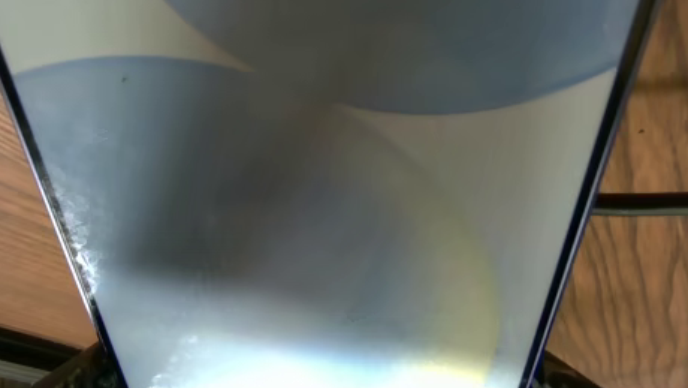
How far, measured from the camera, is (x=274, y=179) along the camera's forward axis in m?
0.065

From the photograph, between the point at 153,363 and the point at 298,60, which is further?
the point at 153,363

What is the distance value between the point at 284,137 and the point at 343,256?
20 millimetres

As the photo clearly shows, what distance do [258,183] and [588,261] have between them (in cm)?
15.6

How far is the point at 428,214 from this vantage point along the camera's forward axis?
0.066 metres

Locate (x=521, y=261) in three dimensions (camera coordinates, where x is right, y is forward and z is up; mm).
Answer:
(25, 70, -10)

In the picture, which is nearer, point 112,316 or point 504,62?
point 504,62

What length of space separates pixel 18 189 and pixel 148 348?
110 millimetres

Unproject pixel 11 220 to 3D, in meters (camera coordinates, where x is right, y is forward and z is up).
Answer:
(-0.124, 0.176, -0.010)

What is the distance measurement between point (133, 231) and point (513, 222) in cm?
5.3

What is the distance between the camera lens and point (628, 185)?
0.138m

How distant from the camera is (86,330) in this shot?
0.299 meters

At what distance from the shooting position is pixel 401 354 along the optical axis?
8.0 centimetres

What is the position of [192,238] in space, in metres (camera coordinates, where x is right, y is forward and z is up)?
(-0.022, 0.070, -0.006)

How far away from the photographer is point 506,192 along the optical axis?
0.211 feet

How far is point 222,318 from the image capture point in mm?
77

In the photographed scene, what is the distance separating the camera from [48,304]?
258mm

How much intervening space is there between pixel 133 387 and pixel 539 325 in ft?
0.231

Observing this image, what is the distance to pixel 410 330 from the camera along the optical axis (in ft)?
0.253

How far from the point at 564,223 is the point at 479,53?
0.027m
